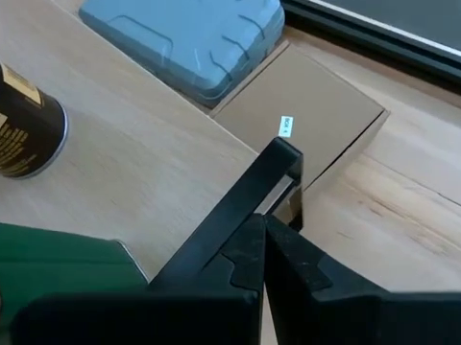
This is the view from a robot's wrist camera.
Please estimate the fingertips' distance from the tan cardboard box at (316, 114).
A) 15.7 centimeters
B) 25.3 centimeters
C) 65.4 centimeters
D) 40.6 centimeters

A

